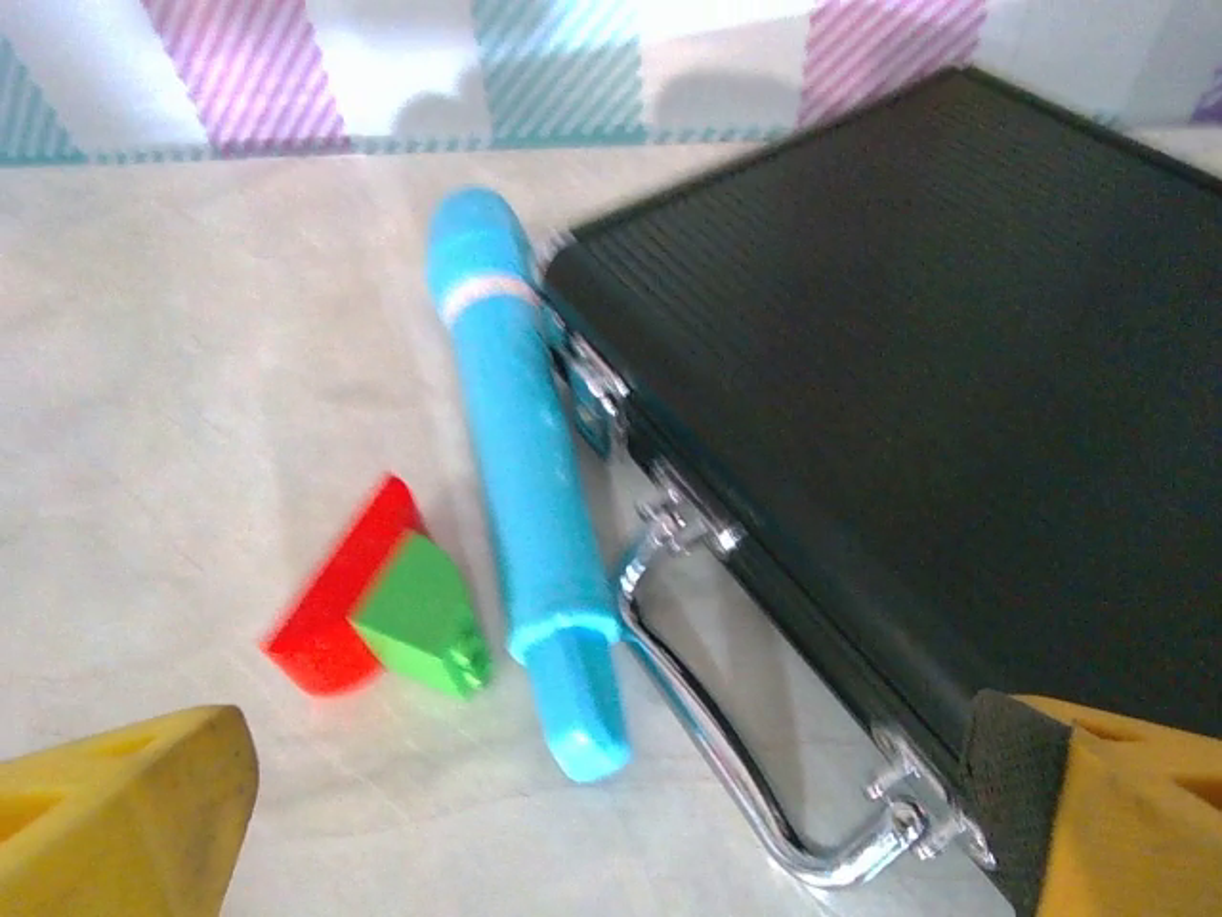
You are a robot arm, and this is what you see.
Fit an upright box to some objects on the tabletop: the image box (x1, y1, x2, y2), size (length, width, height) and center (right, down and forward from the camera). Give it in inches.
blue marker: [428, 187, 630, 781], [8.8, 1.4, 1.7], [-1.2, -0.3, 10.0] in
red block: [262, 476, 424, 695], [2.4, 0.8, 1.2], [-2.8, 1.6, 8.9] in
green block: [351, 533, 491, 699], [1.4, 1.3, 1.2], [-1.9, 1.9, 8.6] in

